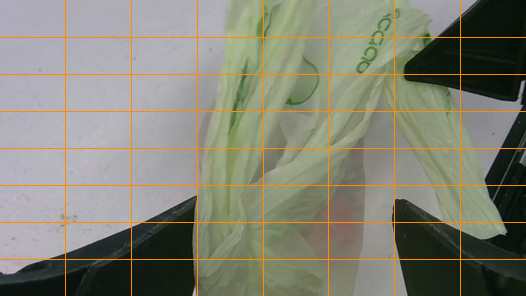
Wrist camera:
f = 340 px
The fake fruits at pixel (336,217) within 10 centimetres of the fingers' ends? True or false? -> False
